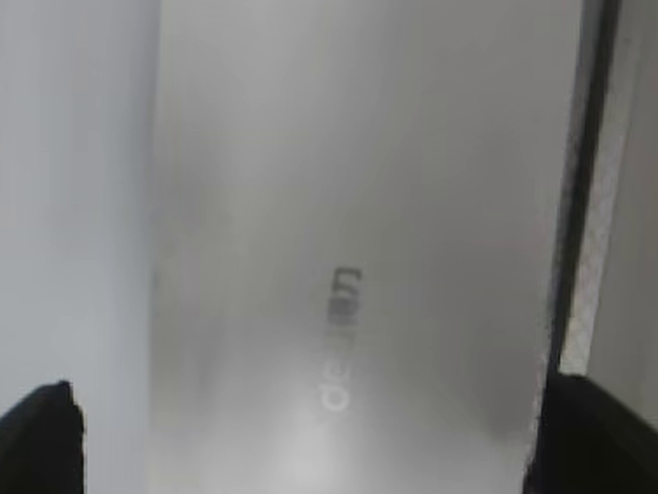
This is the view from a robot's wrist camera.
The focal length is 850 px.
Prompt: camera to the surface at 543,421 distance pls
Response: 0.118 m

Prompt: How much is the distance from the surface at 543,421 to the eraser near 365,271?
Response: 0.035 m

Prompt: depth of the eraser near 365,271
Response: 0.134 m

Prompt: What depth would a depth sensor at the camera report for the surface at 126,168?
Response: 0.167 m

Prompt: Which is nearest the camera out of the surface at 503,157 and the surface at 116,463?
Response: The surface at 503,157

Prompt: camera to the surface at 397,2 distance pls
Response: 0.130 m

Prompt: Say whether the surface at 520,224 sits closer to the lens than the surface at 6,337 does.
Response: Yes

